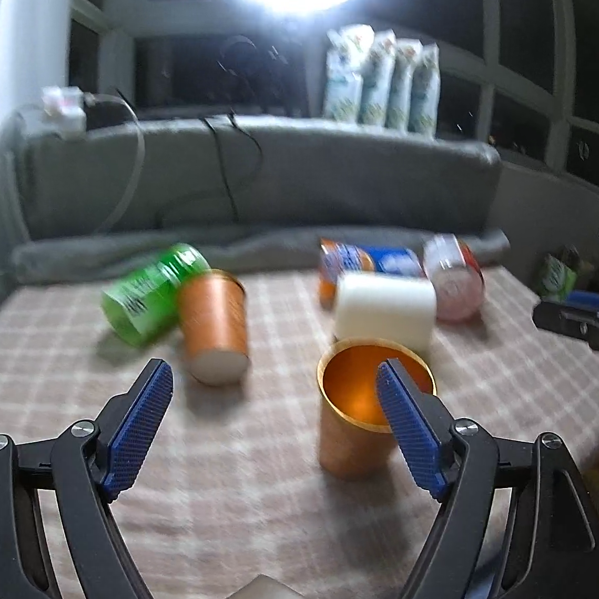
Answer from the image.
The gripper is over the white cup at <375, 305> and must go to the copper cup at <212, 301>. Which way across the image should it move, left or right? left
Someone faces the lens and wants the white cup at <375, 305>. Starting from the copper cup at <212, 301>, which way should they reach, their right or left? left
